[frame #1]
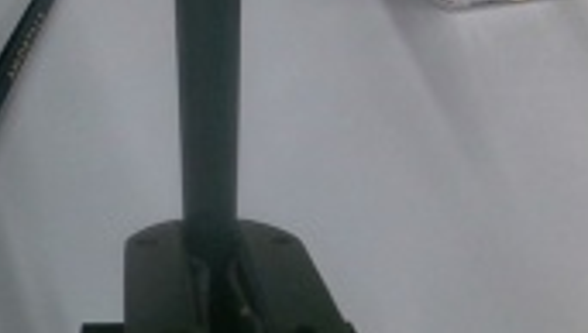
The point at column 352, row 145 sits 212 millimetres from the camera.
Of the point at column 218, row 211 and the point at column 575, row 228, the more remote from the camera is the point at column 575, row 228.
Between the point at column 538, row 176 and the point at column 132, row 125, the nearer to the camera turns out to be the point at column 132, row 125.
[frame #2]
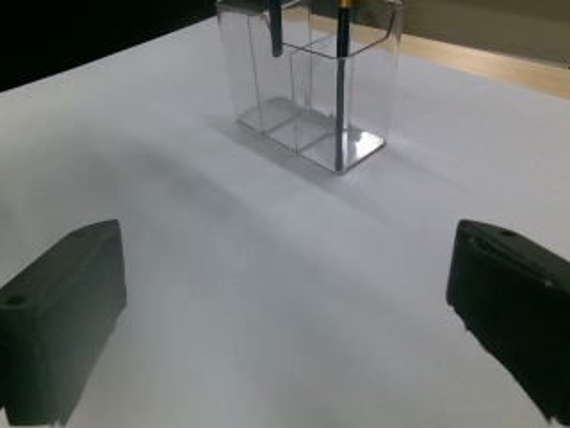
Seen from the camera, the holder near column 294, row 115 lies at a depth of 278 millimetres.
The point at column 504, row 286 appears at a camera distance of 79 millimetres.
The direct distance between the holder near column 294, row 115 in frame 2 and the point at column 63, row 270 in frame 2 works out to 231 millimetres.
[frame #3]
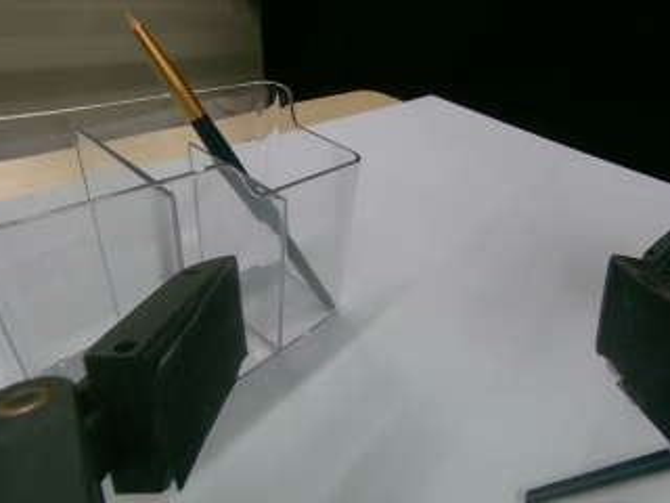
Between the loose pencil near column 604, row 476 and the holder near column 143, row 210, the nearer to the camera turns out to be the holder.
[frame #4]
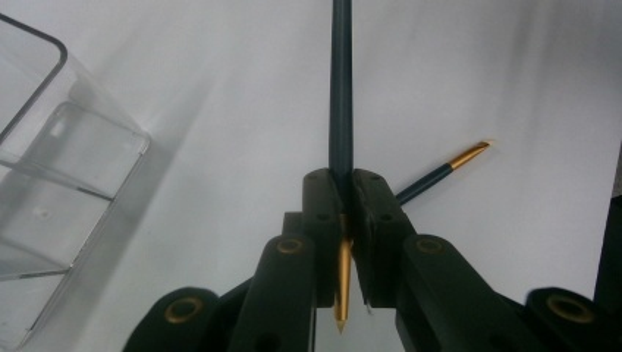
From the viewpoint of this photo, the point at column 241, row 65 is 209 millimetres away.
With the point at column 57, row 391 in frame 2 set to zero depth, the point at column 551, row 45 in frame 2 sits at 1161 millimetres.
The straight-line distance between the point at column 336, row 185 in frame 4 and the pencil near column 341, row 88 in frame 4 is 28 millimetres.
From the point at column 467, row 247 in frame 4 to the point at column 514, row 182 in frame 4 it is 60 millimetres.
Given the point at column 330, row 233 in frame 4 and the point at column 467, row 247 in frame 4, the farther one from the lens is the point at column 467, row 247 in frame 4.
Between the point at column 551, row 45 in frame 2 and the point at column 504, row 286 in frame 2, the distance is 1463 millimetres.
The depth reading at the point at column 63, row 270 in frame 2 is 67 millimetres.
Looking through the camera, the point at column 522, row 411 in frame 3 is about 193 millimetres away.
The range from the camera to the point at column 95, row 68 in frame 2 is 478 millimetres.
